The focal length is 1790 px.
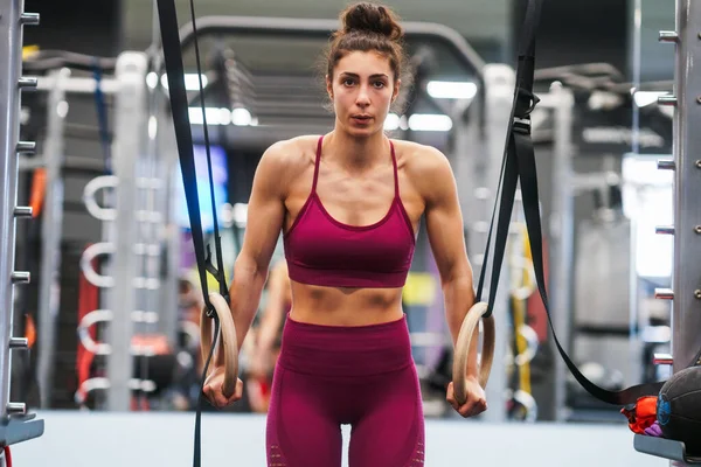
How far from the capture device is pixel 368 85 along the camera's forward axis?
3.77 meters

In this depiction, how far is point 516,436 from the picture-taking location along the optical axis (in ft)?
23.4

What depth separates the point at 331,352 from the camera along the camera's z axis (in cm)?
383

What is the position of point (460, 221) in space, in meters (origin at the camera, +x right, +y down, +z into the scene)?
(0.25, -0.03, 4.04)

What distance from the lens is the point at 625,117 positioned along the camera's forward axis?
12.5m

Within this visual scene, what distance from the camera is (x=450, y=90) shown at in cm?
1179

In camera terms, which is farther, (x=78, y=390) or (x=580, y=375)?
(x=78, y=390)

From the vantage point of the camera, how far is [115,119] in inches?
431

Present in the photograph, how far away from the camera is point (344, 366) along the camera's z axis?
3836mm

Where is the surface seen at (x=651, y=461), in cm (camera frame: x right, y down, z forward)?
(111, 84, 656)

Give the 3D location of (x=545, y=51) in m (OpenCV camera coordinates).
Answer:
(1.44, -1.34, 13.19)

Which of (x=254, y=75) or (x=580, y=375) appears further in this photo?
(x=254, y=75)

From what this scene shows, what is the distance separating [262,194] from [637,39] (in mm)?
7049

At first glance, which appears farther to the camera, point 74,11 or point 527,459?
point 74,11

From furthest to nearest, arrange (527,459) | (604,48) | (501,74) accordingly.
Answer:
(604,48), (501,74), (527,459)

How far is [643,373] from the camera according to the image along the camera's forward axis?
474 inches

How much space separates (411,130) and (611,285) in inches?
116

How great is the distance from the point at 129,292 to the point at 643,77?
11.1 feet

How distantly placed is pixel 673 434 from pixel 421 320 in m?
9.07

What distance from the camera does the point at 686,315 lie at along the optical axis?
14.1 ft

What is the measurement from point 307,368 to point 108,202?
7.56 m

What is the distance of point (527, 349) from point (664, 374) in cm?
157

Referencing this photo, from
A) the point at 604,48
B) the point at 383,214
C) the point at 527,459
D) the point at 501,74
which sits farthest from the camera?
the point at 604,48
